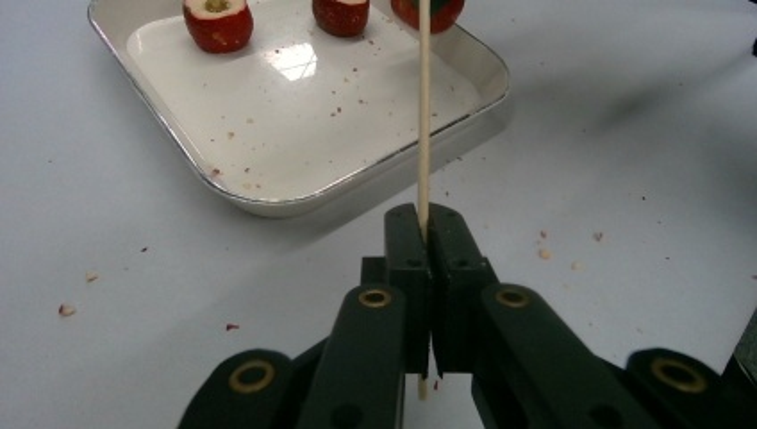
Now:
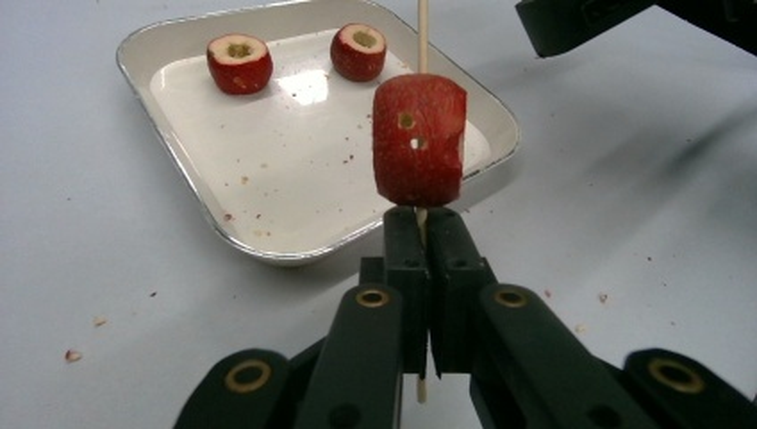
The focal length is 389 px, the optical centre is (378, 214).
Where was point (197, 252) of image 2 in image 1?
[186, 208]
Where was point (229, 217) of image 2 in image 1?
[217, 172]
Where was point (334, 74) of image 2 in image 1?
[317, 29]
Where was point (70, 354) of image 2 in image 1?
[63, 309]
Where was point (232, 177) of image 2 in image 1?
[218, 133]
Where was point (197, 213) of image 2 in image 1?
[184, 170]
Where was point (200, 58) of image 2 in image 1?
[177, 18]
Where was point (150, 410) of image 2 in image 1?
[149, 358]
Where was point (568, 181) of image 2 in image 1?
[560, 127]
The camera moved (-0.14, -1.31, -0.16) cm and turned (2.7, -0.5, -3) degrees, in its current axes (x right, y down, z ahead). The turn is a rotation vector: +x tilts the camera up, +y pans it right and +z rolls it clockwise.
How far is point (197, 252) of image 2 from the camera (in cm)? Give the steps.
Same point in image 1: (186, 208)
Lens distortion: small
Without the rotation = (186, 208) rotated by (-2.7, 0.5, 3) degrees = (190, 216)
Shift in y = 216 - 252 = -36 px
Pixels from centre = 216 - 214 = 2 px
Depth = (focal length * move down - pixels from centre * move ahead) / shift = (389 * (-1.31) - 2 * (-0.16)) / (-36) = (-509.59 - (-0.32)) / (-36) = -509.27 / (-36) = 14.1 cm
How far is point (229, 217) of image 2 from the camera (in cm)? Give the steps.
Same point in image 1: (217, 172)
Lens distortion: small
Without the rotation = (217, 172) rotated by (-2.7, 0.5, 3) degrees = (224, 182)
Shift in y = 182 - 217 = -35 px
Pixels from centre = 182 - 214 = -32 px
Depth = (focal length * move down - pixels from centre * move ahead) / shift = (389 * (-1.31) - (-32) * (-0.16)) / (-35) = (-509.59 - 5.12) / (-35) = -514.71 / (-35) = 14.7 cm
